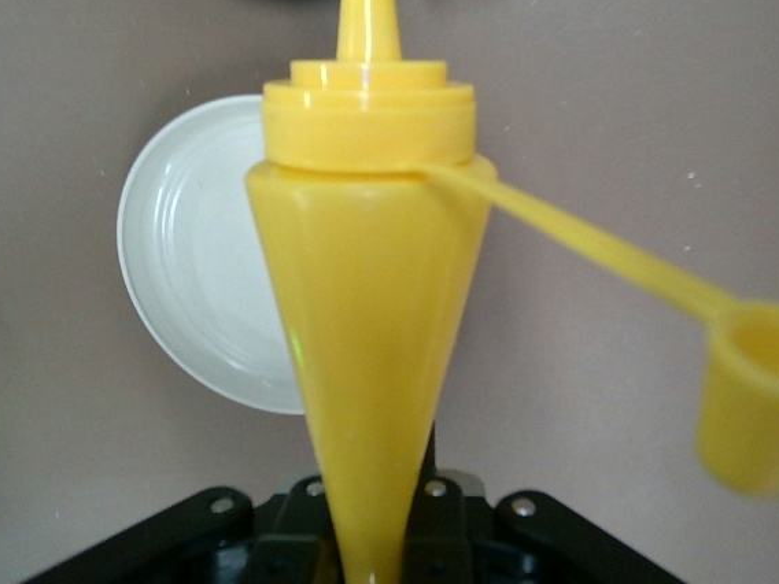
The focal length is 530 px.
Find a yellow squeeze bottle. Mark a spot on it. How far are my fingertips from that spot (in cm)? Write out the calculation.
Where the fingertips would meet: pixel (392, 450), depth: about 16.4 cm
Yellow squeeze bottle: pixel (373, 251), depth: about 7.8 cm
Ahead = object depth - fingertip depth = 7.8 - 16.4 = -8.6 cm
Right of the fingertips: about 0.3 cm
Down from the fingertips: about -6.1 cm
Straight-line distance = sqrt(ahead^2 + right^2 + down^2) = sqrt((-8.6)^2 + 0.3^2 + (-6.1)^2) = 10.5 cm
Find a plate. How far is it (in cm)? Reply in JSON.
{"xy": [191, 255], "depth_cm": 33.2}
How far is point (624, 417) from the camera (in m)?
0.353
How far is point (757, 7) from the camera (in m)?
0.261
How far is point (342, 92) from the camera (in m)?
0.078
